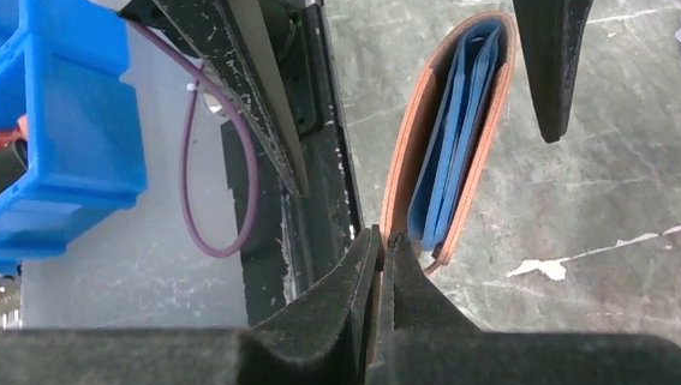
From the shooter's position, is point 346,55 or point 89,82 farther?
point 89,82

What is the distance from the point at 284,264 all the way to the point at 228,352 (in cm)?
40.1

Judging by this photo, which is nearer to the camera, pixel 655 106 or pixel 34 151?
pixel 655 106

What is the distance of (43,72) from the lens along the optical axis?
517mm

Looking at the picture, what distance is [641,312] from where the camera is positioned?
272 mm

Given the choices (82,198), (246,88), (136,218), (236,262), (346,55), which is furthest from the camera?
(136,218)

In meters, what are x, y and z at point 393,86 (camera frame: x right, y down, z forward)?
(0.041, -0.081, 0.398)

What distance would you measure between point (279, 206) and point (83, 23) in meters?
0.32

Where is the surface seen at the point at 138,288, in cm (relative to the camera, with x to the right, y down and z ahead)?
(-19.9, 9.5, 55.0)

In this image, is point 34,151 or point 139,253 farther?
point 139,253

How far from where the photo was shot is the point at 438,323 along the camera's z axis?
81 millimetres

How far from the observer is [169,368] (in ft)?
0.11

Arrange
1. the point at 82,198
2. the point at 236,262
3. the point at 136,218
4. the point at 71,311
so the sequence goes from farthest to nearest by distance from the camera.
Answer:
the point at 71,311 > the point at 136,218 > the point at 82,198 > the point at 236,262

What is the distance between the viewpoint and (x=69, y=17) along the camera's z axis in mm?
562

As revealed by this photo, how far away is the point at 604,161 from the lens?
11.60 inches

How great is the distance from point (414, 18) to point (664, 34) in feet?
0.59

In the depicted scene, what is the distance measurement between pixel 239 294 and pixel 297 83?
0.611 ft

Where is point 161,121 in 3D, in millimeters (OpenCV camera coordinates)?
(-185, -75, 569)

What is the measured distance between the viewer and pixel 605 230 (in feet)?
0.95

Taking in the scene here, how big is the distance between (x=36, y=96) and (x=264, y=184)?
0.739 ft

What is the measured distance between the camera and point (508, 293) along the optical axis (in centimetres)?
32.0

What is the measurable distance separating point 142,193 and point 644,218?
476 mm

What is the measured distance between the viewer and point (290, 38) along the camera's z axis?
0.45 meters
